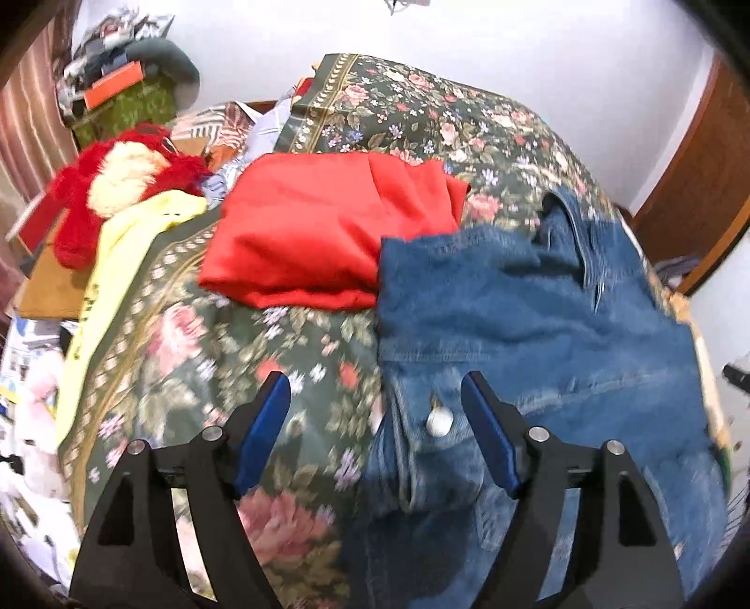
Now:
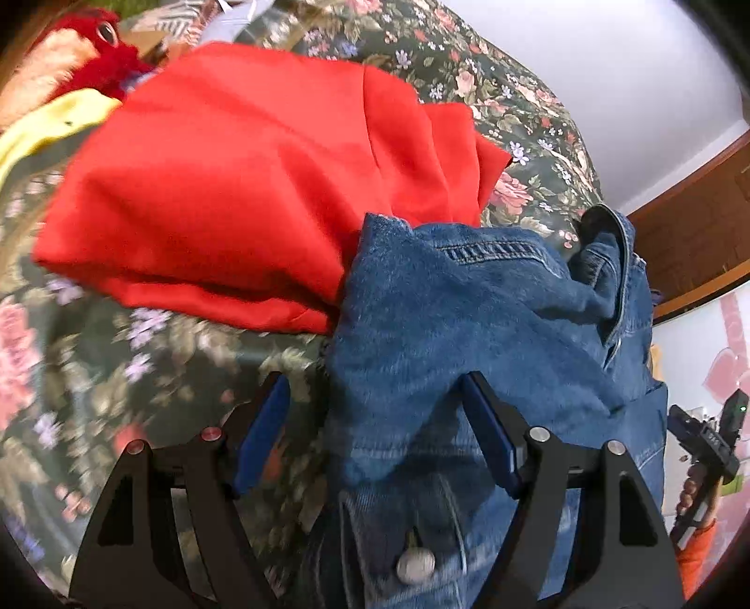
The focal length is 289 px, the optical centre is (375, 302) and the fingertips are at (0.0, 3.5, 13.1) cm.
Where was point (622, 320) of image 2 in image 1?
[588, 267]
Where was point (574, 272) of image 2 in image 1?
[536, 243]
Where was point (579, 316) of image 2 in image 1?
[545, 270]
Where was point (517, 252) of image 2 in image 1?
[477, 240]
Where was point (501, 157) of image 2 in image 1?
[462, 187]
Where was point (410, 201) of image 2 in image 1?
[408, 227]
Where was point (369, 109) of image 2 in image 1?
[377, 182]
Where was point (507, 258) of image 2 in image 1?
[472, 245]
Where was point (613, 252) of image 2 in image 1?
[560, 220]
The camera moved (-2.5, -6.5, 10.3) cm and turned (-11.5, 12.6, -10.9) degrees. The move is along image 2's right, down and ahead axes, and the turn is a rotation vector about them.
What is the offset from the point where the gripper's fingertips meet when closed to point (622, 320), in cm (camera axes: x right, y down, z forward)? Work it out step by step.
Same point in image 1: (588, 267)
Lens distortion: too large to triangulate
Depth by eye: about 16.7 cm
Right of the camera: about 19.7 cm
Down from the camera: about 1.5 cm
From the fingertips = (right, down, depth) - fingertips = (19.7, 1.5, 16.7) - (0.0, 3.5, 13.1) = (19.7, -2.0, 3.6) cm
If I closed now, would that point be between the fingertips? no
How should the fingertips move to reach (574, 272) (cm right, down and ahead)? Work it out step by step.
Same point in image 1: (536, 243)
Lens distortion: too large to triangulate
Depth by eye: about 17.5 cm
Right of the camera: about 14.6 cm
Down from the camera: about -2.2 cm
From the fingertips = (right, down, depth) - fingertips = (14.6, -2.2, 17.5) - (0.0, 3.5, 13.1) = (14.6, -5.7, 4.4) cm
If I closed now, would that point be between the fingertips? no
